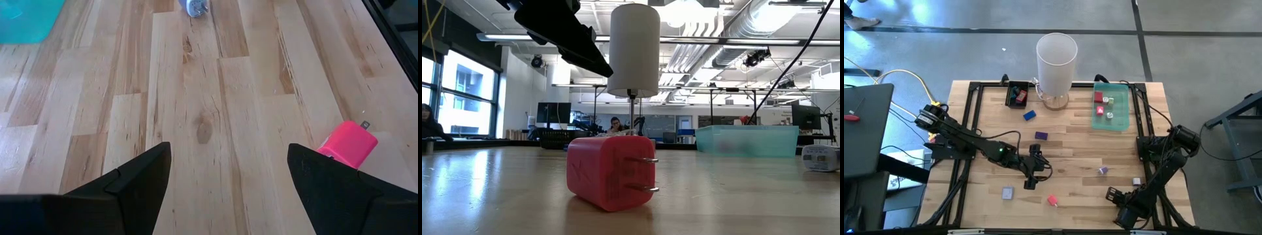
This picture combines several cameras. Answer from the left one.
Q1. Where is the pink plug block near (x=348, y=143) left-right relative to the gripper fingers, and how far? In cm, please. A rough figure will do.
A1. 11 cm right.

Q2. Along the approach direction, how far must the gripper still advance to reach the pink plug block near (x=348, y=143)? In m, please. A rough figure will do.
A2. 0.07 m.

